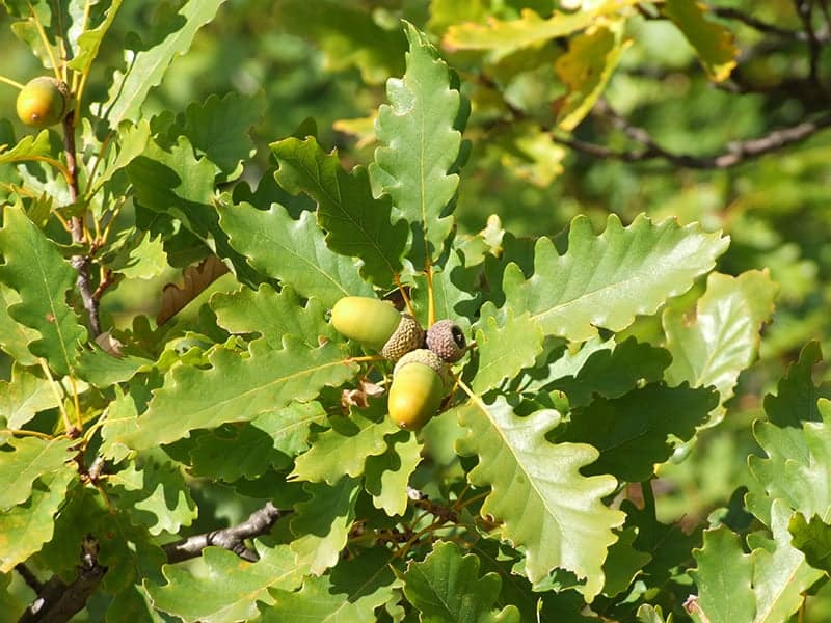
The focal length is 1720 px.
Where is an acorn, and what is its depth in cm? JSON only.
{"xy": [377, 326], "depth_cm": 52.2}
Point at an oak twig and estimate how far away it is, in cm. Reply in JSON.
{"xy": [228, 537], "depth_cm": 59.2}
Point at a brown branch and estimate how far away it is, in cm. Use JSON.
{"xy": [78, 229], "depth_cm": 60.6}
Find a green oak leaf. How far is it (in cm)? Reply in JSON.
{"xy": [421, 145], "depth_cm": 54.4}
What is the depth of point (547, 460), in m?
0.50
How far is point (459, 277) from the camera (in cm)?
55.3
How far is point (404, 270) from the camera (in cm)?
56.2
